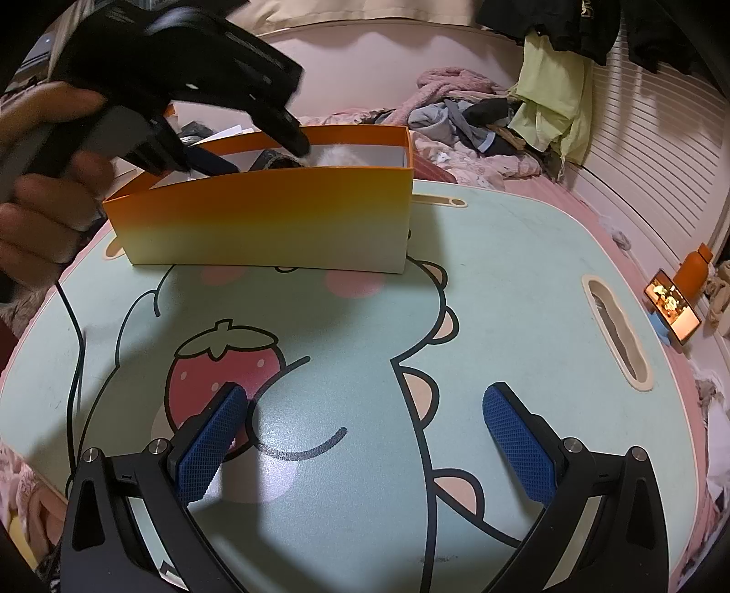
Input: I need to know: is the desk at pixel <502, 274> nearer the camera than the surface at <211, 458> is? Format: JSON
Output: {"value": false}
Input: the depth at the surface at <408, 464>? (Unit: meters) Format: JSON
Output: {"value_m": 0.094}
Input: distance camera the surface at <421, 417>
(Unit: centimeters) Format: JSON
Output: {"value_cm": 10.8}
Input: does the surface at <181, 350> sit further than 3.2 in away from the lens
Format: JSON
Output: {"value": true}
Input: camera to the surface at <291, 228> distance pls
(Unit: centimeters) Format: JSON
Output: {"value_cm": 14.7}
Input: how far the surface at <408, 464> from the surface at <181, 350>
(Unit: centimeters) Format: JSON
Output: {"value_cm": 12.7}
